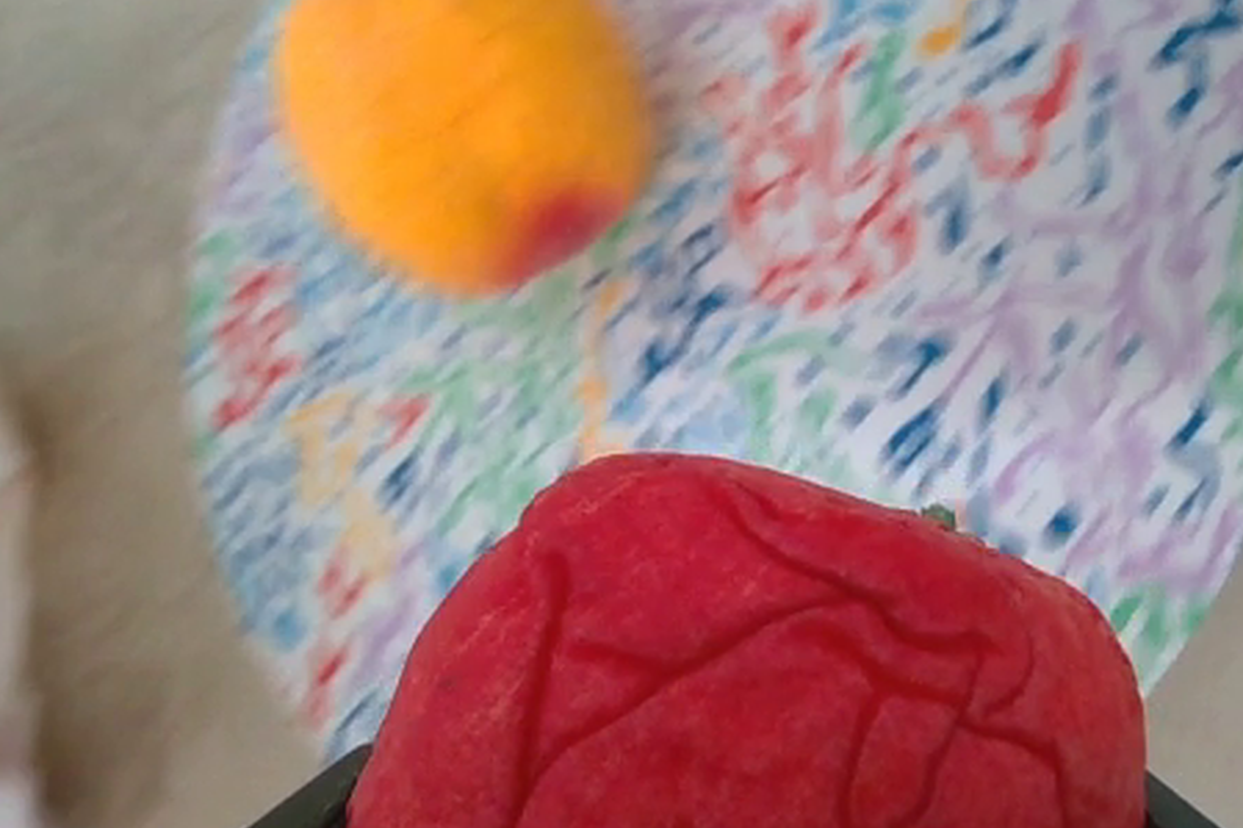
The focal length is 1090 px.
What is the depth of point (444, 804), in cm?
7.0
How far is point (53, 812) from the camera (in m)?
0.311
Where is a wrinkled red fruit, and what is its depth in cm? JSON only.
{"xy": [735, 804], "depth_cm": 6.9}
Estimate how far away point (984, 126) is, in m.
0.189
